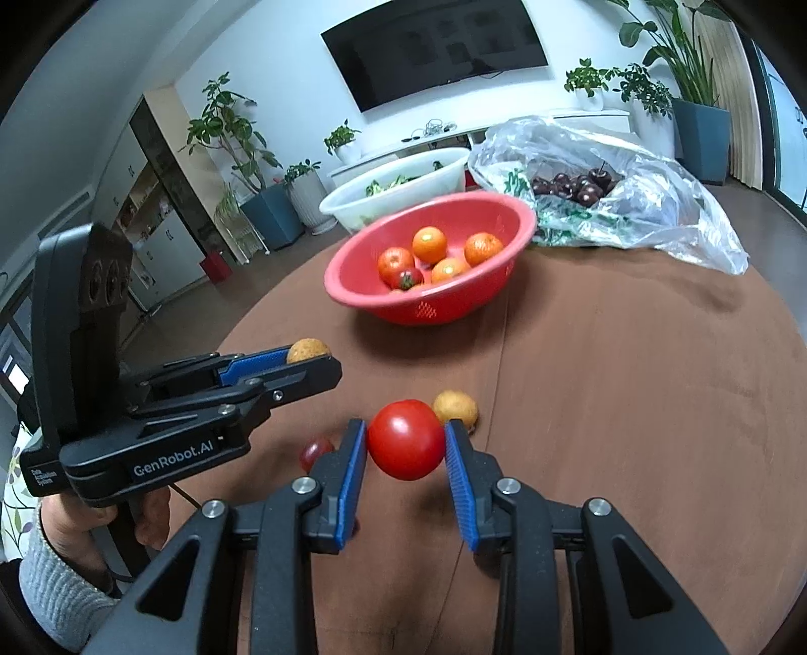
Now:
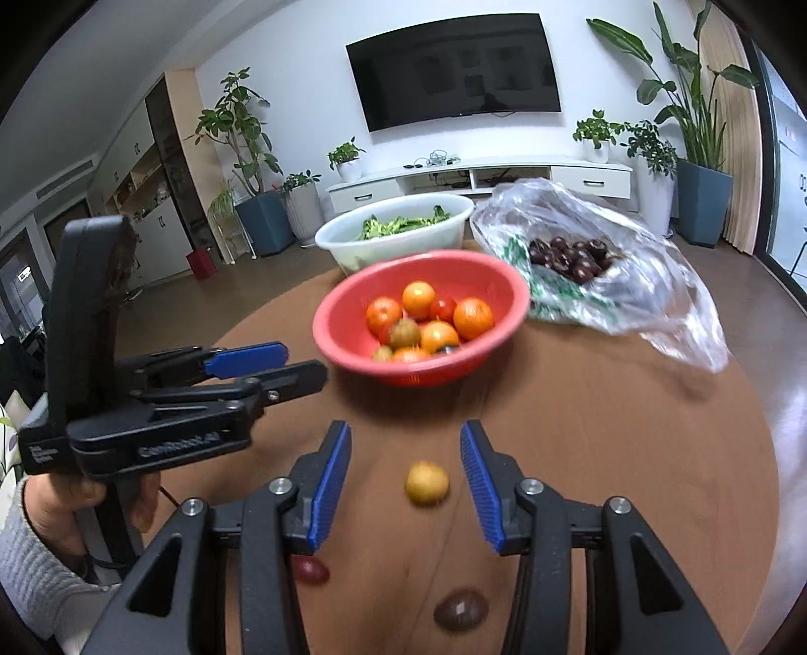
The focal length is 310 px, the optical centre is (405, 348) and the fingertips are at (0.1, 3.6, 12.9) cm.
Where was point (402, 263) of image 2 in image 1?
[408, 213]
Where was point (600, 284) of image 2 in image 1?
[606, 204]
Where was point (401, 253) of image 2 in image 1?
[405, 204]
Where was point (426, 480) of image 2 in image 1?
[452, 406]
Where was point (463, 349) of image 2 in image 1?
[473, 272]
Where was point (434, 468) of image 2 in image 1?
[459, 395]
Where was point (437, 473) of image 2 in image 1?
[463, 399]
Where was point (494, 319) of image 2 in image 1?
[503, 245]
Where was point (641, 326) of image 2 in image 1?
[655, 238]
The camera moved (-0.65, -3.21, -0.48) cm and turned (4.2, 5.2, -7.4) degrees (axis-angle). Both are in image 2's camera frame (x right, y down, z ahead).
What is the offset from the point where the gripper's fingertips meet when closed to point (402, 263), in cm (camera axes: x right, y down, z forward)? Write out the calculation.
Same point in image 1: (408, 213)
Lens distortion: too large to triangulate
Depth ≈ 34.2 cm
Right of the camera ≈ -0.3 cm
Down from the camera ≈ -9.7 cm
Offset = (right, down, depth) − fingertips = (-0.3, -9.7, 34.2) − (0.1, 3.6, 12.9) = (-0.4, -13.3, 21.3) cm
Would the fingertips close on that exact spot? no
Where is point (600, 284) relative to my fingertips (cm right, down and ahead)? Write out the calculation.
Same point in image 1: (606, 204)
Lens distortion: too large to triangulate
Depth ≈ 24.9 cm
Right of the camera ≈ 18.7 cm
Down from the camera ≈ -6.1 cm
Offset = (right, down, depth) − fingertips = (18.7, -6.1, 24.9) − (0.1, 3.6, 12.9) = (18.6, -9.7, 12.0) cm
Would the fingertips close on that exact spot? no
